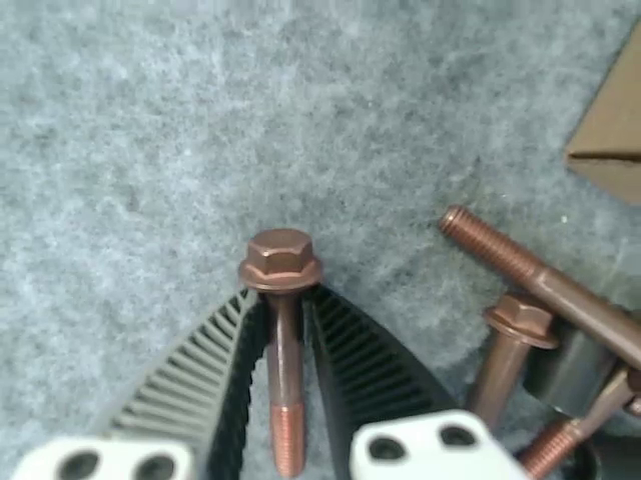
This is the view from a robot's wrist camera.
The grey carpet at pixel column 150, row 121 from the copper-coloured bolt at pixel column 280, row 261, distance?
approximately 5.1 cm
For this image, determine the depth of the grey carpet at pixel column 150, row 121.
approximately 11.8 cm
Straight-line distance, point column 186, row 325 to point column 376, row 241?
approximately 5.9 cm
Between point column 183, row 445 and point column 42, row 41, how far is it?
approximately 10.4 cm
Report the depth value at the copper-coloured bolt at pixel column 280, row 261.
approximately 10.8 cm
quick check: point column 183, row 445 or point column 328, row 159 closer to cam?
point column 183, row 445
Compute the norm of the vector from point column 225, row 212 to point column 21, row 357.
approximately 7.2 cm
